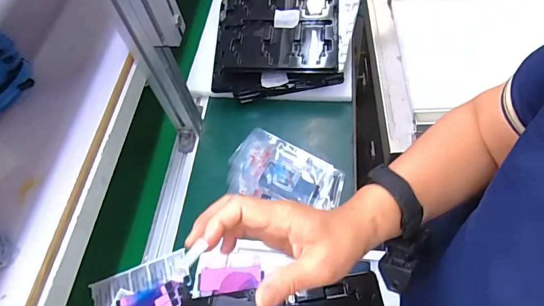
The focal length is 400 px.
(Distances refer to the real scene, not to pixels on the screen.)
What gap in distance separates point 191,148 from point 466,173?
1.664 feet

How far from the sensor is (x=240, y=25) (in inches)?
31.66

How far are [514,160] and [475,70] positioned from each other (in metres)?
0.92

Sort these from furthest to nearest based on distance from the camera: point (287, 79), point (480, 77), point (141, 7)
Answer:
point (480, 77) > point (287, 79) > point (141, 7)

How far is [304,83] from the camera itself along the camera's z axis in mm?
764

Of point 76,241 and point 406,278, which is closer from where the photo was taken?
point 406,278

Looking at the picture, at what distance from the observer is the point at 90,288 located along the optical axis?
2.132 ft

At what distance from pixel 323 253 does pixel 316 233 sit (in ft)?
0.05

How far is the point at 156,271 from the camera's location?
651 mm

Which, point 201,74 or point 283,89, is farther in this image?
point 201,74

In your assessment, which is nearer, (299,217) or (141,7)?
(299,217)

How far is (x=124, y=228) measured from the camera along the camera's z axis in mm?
935

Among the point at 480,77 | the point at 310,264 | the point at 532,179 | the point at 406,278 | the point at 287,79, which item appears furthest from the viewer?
the point at 480,77

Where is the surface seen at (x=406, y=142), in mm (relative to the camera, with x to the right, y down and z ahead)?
(256, -21, 748)

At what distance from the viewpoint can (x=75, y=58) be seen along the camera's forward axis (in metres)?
0.69

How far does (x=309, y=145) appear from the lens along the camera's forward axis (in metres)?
0.73

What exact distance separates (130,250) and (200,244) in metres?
0.71

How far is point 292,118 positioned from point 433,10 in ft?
1.57

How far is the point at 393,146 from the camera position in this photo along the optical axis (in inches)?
29.74

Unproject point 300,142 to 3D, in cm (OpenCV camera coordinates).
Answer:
(5.5, -2.2, 75.6)

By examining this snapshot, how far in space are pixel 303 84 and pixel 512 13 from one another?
590mm

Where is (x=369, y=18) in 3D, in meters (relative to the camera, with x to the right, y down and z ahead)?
(0.251, -0.345, 0.989)

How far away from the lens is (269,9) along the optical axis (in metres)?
0.83
